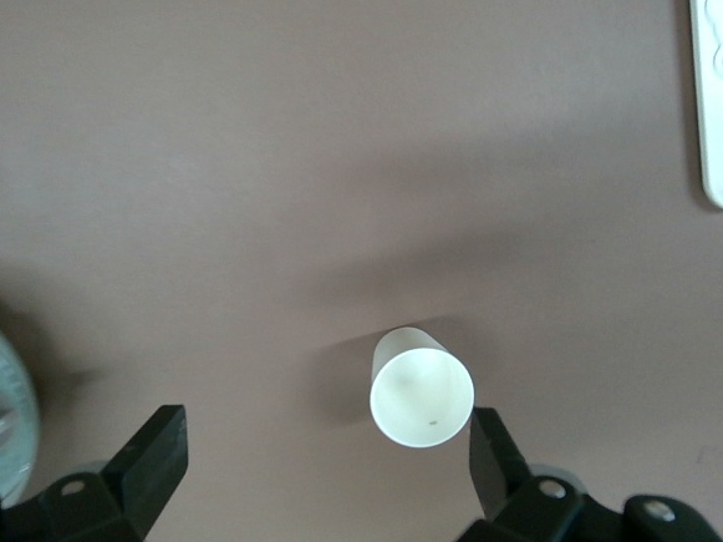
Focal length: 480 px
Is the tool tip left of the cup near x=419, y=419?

Yes

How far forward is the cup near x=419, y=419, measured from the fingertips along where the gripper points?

8.2 in

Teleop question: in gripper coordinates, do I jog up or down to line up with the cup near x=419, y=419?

Down

